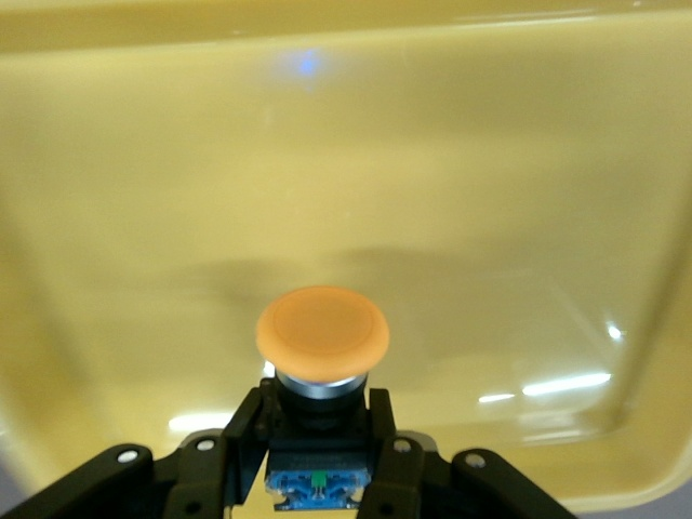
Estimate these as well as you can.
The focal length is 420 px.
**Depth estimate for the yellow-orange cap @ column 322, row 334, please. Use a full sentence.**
As far as I can tell, the yellow-orange cap @ column 322, row 334 is 12.6 cm from the camera.

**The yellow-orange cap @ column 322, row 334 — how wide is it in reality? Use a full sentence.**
The real width of the yellow-orange cap @ column 322, row 334 is roughly 4.0 cm.

